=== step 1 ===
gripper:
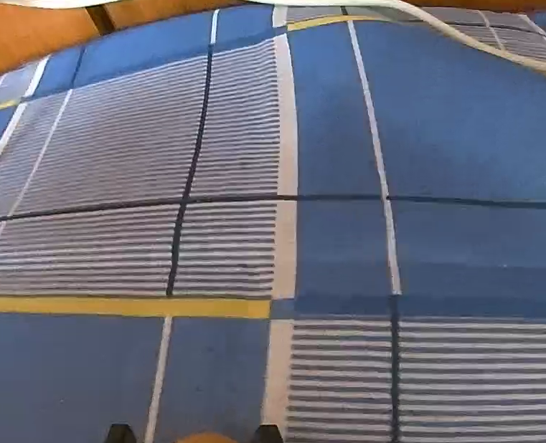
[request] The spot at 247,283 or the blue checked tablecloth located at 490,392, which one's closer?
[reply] The blue checked tablecloth located at 490,392.
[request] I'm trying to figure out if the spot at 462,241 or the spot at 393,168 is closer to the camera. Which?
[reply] The spot at 462,241.
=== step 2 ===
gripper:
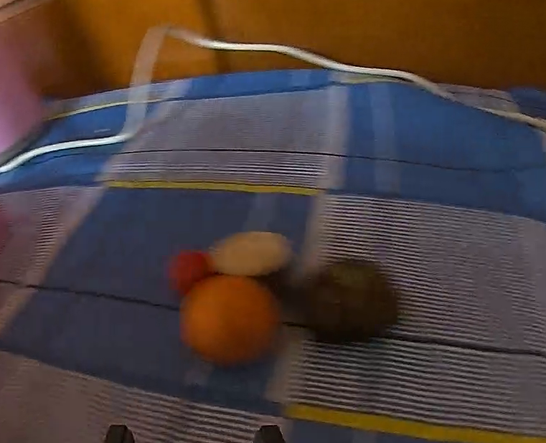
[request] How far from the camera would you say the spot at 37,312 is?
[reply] Approx. 9.1 in.
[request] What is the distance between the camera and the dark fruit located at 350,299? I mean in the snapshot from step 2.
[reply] Approx. 7.6 in.
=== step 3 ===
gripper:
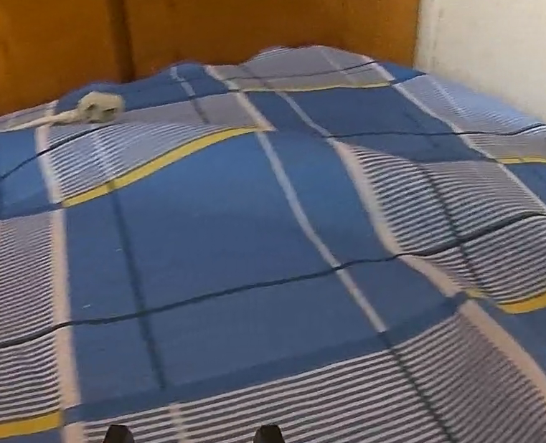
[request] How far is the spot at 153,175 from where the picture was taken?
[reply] Approx. 10.4 in.
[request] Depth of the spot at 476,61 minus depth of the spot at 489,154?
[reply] Approx. 5.7 in.
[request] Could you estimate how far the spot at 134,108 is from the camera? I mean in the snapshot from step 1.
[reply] Approx. 9.0 in.
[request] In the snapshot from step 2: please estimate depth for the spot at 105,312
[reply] Approx. 8.9 in.
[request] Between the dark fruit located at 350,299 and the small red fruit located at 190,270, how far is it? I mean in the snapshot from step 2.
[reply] Approx. 3.2 in.
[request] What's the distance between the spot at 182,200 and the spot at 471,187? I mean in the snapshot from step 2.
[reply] Approx. 8.0 in.
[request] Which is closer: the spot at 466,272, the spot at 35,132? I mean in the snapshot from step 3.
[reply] The spot at 466,272.
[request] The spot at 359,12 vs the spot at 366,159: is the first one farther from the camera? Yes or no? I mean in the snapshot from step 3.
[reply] Yes.
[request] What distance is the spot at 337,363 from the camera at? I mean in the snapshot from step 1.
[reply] Approx. 5.2 in.
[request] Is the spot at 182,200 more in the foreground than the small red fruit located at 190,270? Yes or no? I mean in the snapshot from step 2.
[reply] No.
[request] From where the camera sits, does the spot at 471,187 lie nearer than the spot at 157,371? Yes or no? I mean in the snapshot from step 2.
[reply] No.
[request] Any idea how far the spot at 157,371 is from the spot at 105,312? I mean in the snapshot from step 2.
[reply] Approx. 2.1 in.
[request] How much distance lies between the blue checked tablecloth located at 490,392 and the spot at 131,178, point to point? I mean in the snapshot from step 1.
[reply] Approx. 6.6 in.
